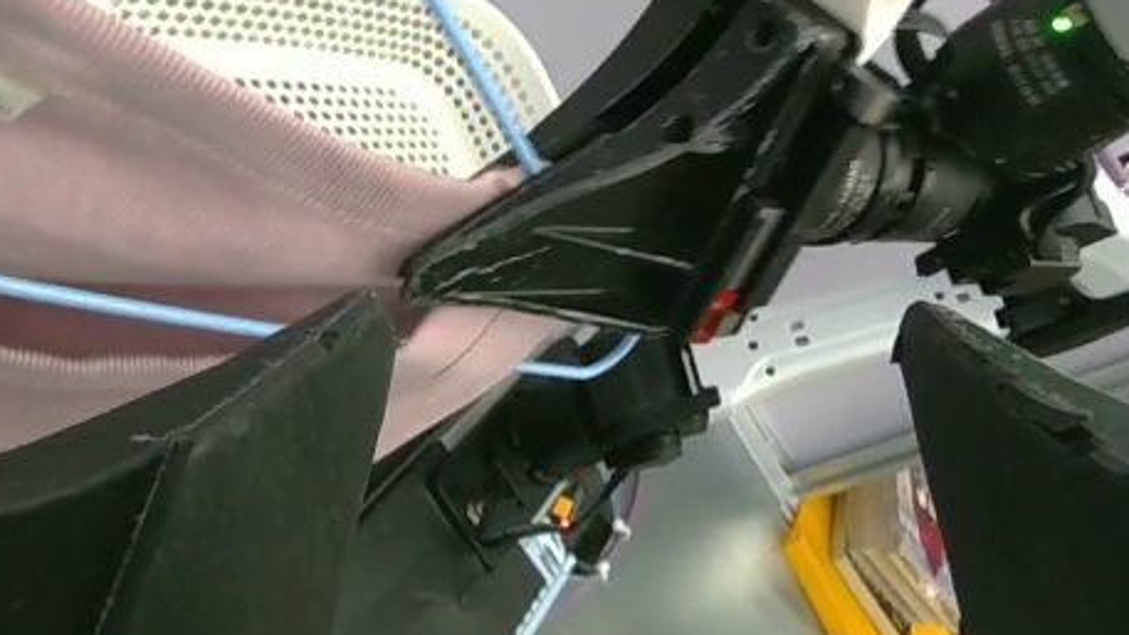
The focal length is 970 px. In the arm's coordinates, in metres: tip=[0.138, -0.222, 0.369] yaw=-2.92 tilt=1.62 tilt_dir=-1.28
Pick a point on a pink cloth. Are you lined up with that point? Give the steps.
Pink cloth: at (151, 181)
Where the gripper would land, going straight down: below the image
Offset right in the image ≈ -0.044 m
Offset up in the image ≈ 0.062 m
Image right, in the arm's axes = (cos(yaw), sin(yaw)) = (cos(-2.92), sin(-2.92)) = (-0.976, -0.220)
Image up, in the arm's axes = (-sin(yaw), cos(yaw)) = (0.220, -0.976)
Move = offset right × image right + offset up × image up = -0.044 × (-0.976, -0.220) + 0.062 × (0.220, -0.976) = (0.057, -0.051) m
Target = tip + move = (0.138, -0.222) + (0.057, -0.051) = (0.195, -0.273) m
Length of the move = √(0.057² + (-0.051)²) = 0.076 m
Lined up (within 0.02 m)? 0.076 ≥ 0.02, so no
